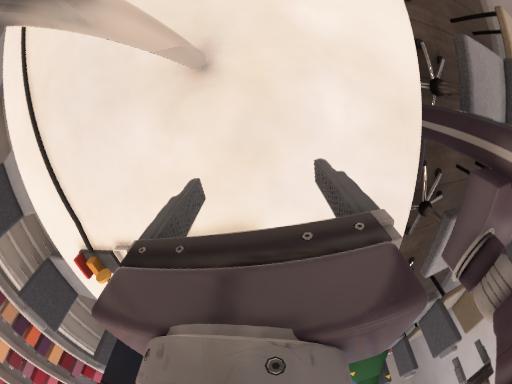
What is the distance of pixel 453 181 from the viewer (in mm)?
1016

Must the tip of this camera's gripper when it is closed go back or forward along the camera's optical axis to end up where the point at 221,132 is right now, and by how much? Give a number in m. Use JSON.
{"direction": "forward", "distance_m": 0.058}

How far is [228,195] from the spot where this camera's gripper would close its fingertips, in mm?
109

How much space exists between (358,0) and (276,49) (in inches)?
6.06

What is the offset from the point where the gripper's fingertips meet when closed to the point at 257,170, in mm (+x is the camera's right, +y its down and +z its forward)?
(1, -18, 81)

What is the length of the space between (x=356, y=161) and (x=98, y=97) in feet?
1.36

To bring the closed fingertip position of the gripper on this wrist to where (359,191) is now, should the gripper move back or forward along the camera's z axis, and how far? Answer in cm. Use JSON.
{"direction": "back", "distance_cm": 7.8}

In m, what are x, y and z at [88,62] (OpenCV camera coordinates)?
(-0.277, -0.214, 0.183)

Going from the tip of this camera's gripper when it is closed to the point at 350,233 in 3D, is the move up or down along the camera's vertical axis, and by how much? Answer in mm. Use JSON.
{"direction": "down", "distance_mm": 27}

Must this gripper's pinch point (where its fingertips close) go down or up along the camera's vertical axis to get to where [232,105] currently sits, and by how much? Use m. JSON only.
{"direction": "up", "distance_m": 0.097}

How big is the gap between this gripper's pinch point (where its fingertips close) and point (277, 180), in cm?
9.1

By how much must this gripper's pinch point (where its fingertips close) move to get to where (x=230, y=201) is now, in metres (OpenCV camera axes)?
(-0.039, 0.026, 0.103)

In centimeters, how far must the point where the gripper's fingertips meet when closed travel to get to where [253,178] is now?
8.7

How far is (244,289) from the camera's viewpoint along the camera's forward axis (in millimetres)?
51

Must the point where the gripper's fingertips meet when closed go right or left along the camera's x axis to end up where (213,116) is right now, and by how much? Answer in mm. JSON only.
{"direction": "left", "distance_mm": 56}

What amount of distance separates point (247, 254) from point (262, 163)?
20.6 cm

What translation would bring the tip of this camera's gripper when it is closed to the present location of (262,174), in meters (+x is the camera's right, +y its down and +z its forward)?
(0.008, -0.012, 0.083)

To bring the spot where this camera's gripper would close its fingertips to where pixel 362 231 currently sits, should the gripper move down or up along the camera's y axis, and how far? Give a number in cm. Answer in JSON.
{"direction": "down", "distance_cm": 2.6}

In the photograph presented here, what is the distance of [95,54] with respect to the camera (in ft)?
0.59

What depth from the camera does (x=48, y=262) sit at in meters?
0.79
